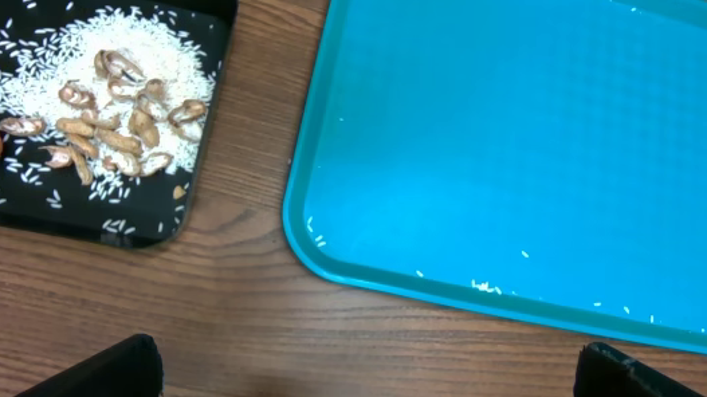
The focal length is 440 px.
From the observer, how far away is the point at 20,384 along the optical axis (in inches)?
10.48

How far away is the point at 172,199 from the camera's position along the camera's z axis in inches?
11.63

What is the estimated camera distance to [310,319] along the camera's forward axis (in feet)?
0.973

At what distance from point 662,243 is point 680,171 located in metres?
0.067

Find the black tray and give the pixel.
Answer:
(20, 211)

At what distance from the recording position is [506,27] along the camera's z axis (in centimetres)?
35.7

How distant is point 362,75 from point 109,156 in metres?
0.183

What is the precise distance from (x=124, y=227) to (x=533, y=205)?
292 mm

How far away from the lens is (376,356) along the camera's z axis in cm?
29.8

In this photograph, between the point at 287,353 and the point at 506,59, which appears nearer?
the point at 287,353

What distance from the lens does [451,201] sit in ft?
1.060

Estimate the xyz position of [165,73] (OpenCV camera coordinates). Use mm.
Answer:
(-129, -86, 304)

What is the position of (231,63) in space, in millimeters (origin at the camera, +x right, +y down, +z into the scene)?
(-89, -98, 321)

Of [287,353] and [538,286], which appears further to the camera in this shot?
[538,286]

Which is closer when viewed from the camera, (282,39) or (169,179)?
(169,179)

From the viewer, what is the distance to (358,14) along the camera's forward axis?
339 millimetres

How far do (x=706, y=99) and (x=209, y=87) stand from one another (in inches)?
16.54

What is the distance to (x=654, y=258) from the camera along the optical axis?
1.112 ft
